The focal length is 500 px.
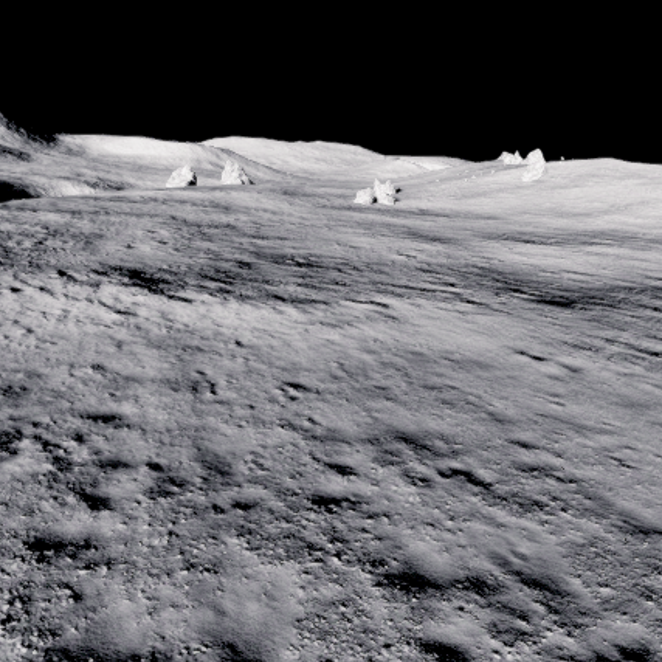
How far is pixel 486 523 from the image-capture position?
304 inches

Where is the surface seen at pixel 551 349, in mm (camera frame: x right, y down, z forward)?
(7683, 689, 16810)

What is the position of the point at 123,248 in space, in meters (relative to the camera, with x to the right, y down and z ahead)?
(-12.57, -4.81, 31.99)

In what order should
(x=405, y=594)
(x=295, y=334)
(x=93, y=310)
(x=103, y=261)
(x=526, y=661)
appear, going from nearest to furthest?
(x=526, y=661) → (x=405, y=594) → (x=295, y=334) → (x=93, y=310) → (x=103, y=261)

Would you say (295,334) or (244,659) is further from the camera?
(295,334)

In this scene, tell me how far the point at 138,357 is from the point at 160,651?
10023mm

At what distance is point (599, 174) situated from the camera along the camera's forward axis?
3127 inches

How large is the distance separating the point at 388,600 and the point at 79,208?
53.1 metres

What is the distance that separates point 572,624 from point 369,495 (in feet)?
11.9

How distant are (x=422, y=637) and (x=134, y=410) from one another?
8070mm

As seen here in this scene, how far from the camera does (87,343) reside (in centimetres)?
1531

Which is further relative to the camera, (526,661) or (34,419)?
(34,419)

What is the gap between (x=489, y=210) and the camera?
69839 millimetres

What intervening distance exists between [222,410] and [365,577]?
19.3 feet

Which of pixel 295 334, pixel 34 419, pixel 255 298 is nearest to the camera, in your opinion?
pixel 34 419

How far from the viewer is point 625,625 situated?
580 centimetres

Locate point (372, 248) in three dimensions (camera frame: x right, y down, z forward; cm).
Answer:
(329, -604, 3843)

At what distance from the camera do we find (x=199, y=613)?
19.5ft

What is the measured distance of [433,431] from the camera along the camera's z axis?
35.2ft

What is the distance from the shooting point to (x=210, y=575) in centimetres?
652

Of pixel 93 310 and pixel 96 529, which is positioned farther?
pixel 93 310

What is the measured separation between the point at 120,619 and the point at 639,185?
282 feet

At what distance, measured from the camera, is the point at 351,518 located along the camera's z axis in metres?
7.76
